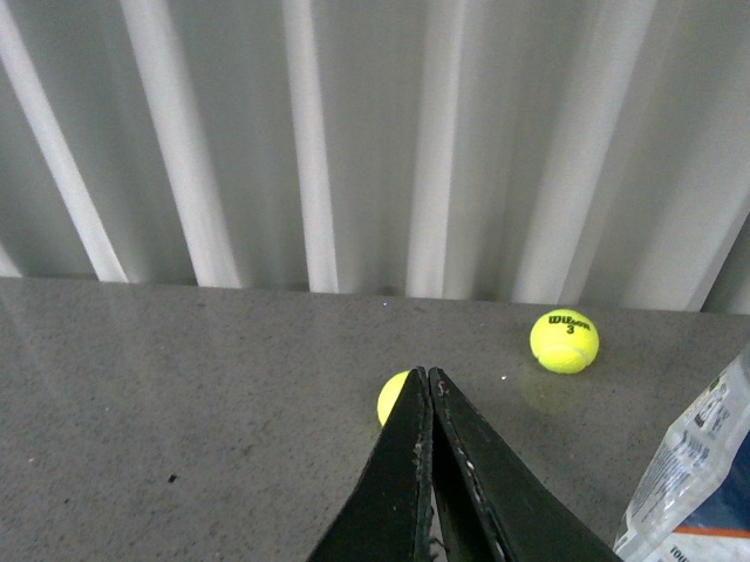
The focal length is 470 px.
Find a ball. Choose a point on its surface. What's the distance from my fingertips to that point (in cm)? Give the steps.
Where the fingertips would meet: pixel (415, 386), depth ≈ 10.2 cm
Ball: pixel (564, 340), depth ≈ 48.1 cm
Ahead = object depth − fingertip depth = 48.1 − 10.2 = 37.9 cm
Right of the fingertips ≈ 18.7 cm
Down from the fingertips ≈ 3.2 cm
Straight-line distance = √(ahead² + right² + down²) = √(37.9² + 18.7² + 3.2²) = 42.4 cm
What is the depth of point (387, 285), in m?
0.631
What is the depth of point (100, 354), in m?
0.520
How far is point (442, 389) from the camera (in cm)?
9.0
